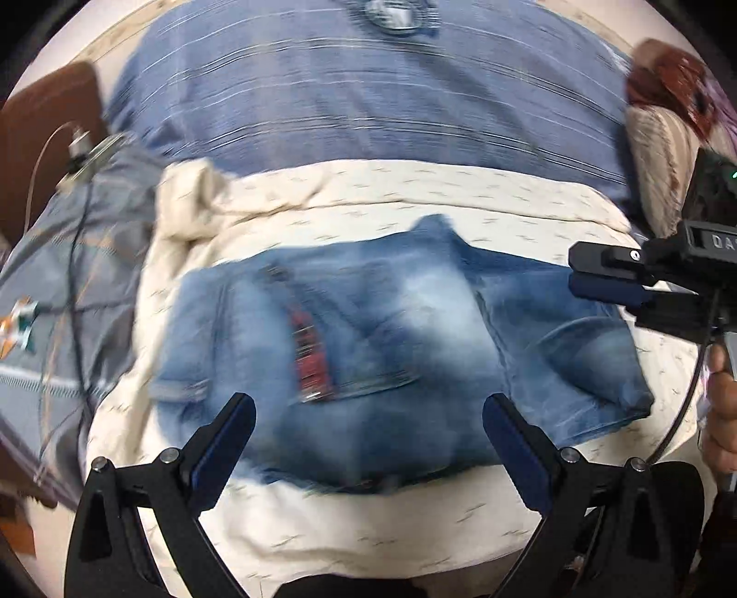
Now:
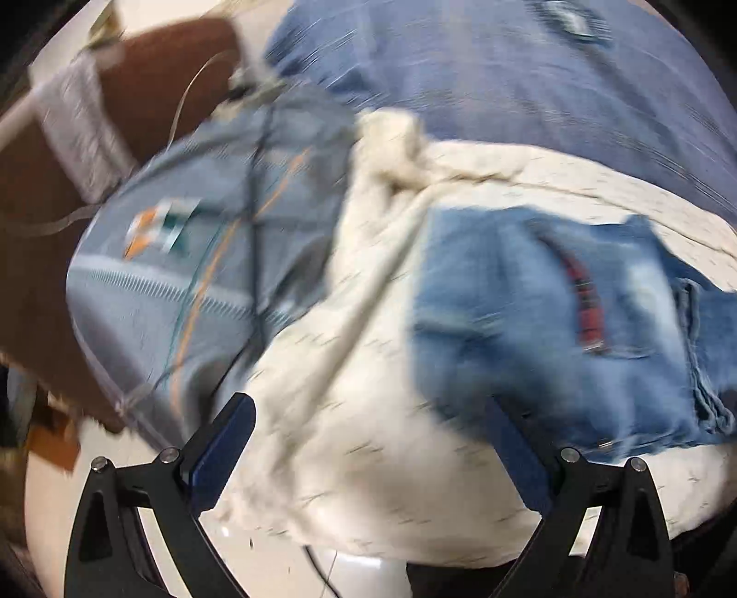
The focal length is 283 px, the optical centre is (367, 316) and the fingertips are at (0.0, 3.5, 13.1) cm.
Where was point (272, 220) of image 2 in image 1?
[86, 306]
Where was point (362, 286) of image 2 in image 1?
[147, 356]
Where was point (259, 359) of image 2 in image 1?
[90, 429]
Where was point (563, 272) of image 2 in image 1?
[284, 320]
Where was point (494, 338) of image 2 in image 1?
[205, 402]
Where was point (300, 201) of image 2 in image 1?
[108, 280]
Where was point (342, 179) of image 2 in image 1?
[145, 247]
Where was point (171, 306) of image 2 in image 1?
[33, 395]
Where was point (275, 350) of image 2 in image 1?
[97, 421]
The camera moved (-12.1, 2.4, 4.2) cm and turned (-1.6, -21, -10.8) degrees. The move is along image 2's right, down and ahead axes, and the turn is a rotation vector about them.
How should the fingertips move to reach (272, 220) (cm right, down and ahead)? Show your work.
Match in image 1: (86, 306)
Lens distortion: too large to triangulate
Depth ≈ 24.5 cm
Right of the camera ≈ -8.9 cm
Down from the camera ≈ -9.0 cm
Offset = (right, down, depth) - fingertips = (-8.9, -9.0, 24.5) - (0.0, 3.5, 13.1) = (-8.9, -12.5, 11.4) cm
Between the fingers? no
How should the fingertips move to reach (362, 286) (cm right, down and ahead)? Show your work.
Match in image 1: (147, 356)
Lens distortion: too large to triangulate
Depth ≈ 23.0 cm
Right of the camera = (x - centre x) × depth / focal length = (362 - 367) × 23.0 / 283 = -0.4 cm
Down from the camera = (y - centre y) × depth / focal length = (286 - 316) × 23.0 / 283 = -2.4 cm
Offset = (right, down, depth) - fingertips = (-0.4, -2.4, 23.0) - (0.0, 3.5, 13.1) = (-0.4, -5.9, 9.9) cm
Between the fingers? no
